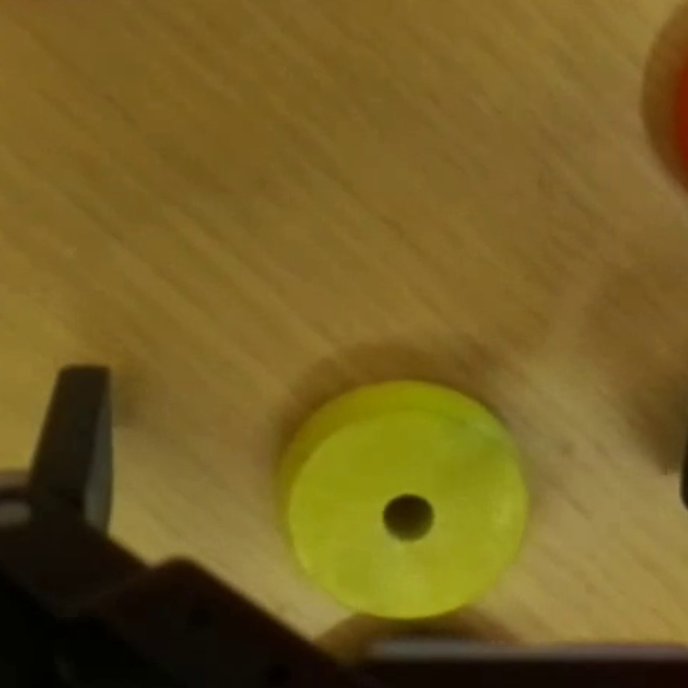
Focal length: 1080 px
Please tell me the depth of the yellow disc as seen from the camera. Answer in a sentence. -> Seen from the camera, the yellow disc lies at a depth of 158 mm.
Does the yellow disc surpass 70 mm in width? -> no
